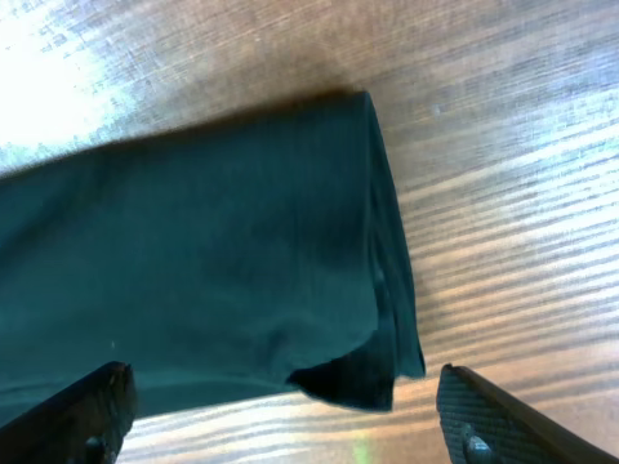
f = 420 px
Q1. Which lies at the greater depth: pixel column 395, row 433 or pixel column 137, row 147?
A1. Pixel column 395, row 433.

Q2. the camera and pixel column 599, row 165 less than 100 millimetres apart?
A2. No.

Q3. What's the depth to pixel column 230, row 306? A rough figure will do. Say it as you would aloud.
A3. One hundred seventy-six millimetres.

Q4. Work out how far pixel column 137, row 147 is from pixel column 230, row 306. A rough figure will do. Say it as you would aloud.
A4. Seventy-four millimetres.

